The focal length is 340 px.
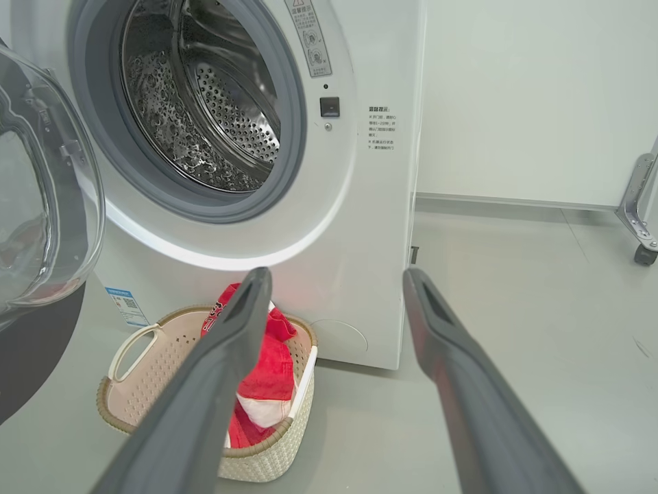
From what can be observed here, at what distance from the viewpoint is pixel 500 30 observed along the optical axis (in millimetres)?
725

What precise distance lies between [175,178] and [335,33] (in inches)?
12.74

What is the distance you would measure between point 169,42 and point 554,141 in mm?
888

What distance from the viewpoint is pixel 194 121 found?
0.70m

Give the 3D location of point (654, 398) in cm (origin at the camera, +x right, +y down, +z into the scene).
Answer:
(51.0, 23.6, 51.8)

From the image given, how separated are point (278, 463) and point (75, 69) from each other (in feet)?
1.74

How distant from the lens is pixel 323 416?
522 millimetres

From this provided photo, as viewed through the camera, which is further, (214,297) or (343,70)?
(214,297)

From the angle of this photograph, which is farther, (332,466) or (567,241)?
(567,241)

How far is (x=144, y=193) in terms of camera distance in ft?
1.53

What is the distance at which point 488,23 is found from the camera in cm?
72.4

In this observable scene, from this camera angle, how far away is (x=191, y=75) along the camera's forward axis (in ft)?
2.22

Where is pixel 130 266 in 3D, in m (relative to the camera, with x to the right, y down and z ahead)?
(-0.327, 0.032, 0.545)

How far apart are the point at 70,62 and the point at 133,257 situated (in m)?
0.28

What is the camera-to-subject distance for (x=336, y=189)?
0.40m

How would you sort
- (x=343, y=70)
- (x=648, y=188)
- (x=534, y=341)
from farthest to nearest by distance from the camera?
1. (x=648, y=188)
2. (x=534, y=341)
3. (x=343, y=70)

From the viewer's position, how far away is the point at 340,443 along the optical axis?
19.21 inches

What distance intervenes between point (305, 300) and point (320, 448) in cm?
21.1

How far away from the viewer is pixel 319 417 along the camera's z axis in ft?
1.71

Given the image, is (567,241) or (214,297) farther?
(567,241)

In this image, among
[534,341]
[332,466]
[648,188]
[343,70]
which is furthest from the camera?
[648,188]

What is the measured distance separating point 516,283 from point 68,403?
2.961 feet

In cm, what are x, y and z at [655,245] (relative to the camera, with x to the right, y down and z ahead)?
(75.4, -0.4, 77.4)
